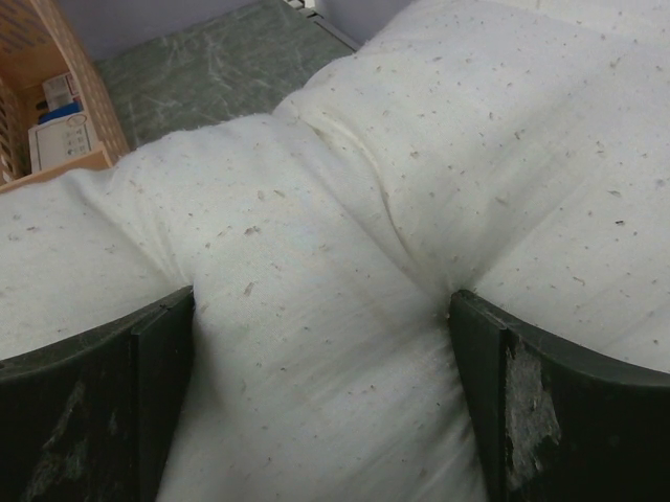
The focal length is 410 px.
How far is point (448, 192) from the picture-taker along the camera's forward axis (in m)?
0.140

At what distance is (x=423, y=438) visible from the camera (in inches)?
4.63

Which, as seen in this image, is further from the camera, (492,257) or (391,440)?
(492,257)

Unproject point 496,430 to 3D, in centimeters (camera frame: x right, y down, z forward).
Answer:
(4.0, 4.7, 10.6)

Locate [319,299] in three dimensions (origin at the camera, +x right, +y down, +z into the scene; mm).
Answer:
(-7, 16, 127)

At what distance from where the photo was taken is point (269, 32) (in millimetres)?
502

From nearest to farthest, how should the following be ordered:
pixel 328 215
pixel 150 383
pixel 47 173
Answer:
pixel 150 383
pixel 328 215
pixel 47 173

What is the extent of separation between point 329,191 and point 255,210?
0.026m

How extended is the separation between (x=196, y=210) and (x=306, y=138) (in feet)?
0.161

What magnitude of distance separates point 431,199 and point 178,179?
9.3 cm

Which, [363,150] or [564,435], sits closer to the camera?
[564,435]

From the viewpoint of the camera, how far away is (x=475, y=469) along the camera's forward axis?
0.387 feet

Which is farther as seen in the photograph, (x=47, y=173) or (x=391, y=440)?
(x=47, y=173)

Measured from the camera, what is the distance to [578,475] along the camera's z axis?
7.6cm

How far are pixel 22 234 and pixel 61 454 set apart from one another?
3.94 inches

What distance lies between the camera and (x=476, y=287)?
5.58 inches

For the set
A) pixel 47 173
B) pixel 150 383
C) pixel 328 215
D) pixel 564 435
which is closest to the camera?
pixel 564 435

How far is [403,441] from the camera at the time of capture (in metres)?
0.116

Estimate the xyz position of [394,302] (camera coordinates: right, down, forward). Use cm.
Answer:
(1.7, 1.8, 13.4)

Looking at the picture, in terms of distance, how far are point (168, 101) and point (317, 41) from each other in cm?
18.6

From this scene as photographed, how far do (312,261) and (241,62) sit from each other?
1.363 ft

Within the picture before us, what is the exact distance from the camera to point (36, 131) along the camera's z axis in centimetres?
35.4

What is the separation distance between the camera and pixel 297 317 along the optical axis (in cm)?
12.4
